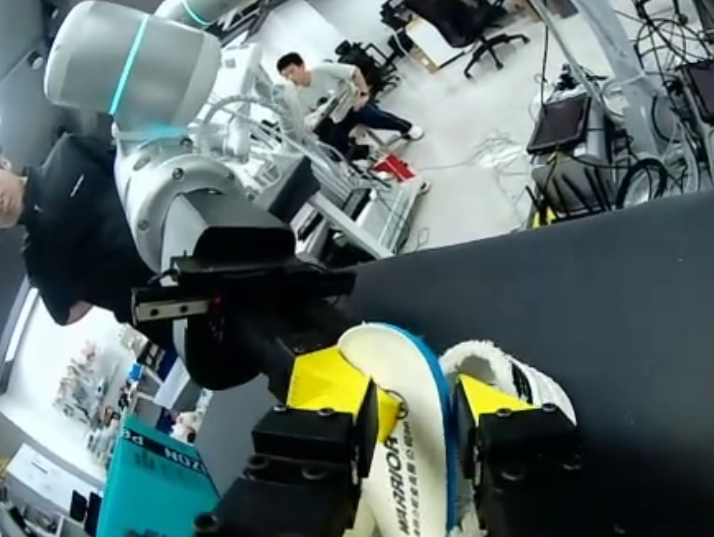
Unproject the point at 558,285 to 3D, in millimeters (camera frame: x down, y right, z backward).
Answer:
(11, 119, -182)

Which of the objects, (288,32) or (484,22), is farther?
(288,32)

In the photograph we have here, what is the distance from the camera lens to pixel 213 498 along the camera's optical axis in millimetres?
353

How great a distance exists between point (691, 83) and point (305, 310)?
1047 millimetres

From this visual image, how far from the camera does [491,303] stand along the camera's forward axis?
218 mm

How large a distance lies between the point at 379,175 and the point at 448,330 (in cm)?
171.8

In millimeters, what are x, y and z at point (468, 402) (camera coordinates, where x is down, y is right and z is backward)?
(40, 31, -93)

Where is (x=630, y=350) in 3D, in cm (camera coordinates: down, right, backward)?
(4.2, 12.9, -12.6)

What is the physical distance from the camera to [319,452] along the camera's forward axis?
75mm

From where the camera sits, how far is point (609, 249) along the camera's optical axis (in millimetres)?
163

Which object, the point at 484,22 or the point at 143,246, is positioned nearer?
the point at 143,246

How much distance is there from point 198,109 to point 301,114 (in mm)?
1632

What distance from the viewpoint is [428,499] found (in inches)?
4.06

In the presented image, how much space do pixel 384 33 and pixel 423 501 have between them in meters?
6.104

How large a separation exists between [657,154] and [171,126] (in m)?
1.152

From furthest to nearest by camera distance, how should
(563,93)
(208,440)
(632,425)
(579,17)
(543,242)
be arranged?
(579,17)
(563,93)
(208,440)
(543,242)
(632,425)

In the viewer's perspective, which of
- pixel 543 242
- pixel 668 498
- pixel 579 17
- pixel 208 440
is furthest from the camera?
pixel 579 17

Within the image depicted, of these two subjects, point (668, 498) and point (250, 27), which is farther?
point (250, 27)

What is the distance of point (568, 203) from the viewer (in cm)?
92.1

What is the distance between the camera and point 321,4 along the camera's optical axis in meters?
4.558

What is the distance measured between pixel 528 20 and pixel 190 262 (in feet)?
12.413

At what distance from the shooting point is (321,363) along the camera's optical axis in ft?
0.402

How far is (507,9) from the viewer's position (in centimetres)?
288.6
